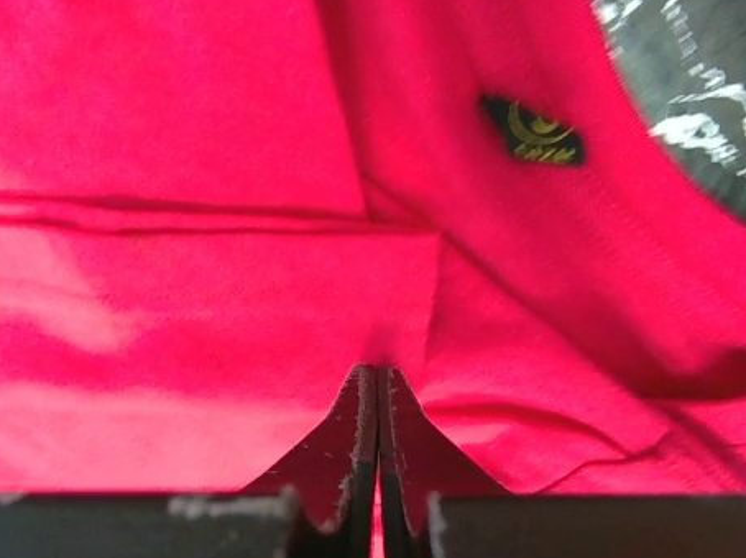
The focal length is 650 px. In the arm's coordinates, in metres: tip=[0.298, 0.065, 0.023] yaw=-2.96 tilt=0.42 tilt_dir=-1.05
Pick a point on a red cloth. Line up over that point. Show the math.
Red cloth: pixel (183, 166)
Where the gripper would land: (381, 367)
Gap right in the picture ≈ -0.043 m
Gap up in the picture ≈ 0.049 m
Picture right, in the arm's axes = (cos(yaw), sin(yaw)) = (cos(-2.96), sin(-2.96)) = (-0.984, -0.181)
Picture up, in the arm's axes = (-sin(yaw), cos(yaw)) = (0.181, -0.984)
Move = gap right · picture right + gap up · picture up = -0.043 · (-0.984, -0.181) + 0.049 · (0.181, -0.984) = (0.051, -0.040) m
Goal = tip + move = (0.298, 0.065) + (0.051, -0.040) = (0.349, 0.025) m
Length of the move = √(0.051² + (-0.040)²) = 0.065 m
Lined up before the move (within 0.02 m)? 0.065 ≥ 0.02, so no
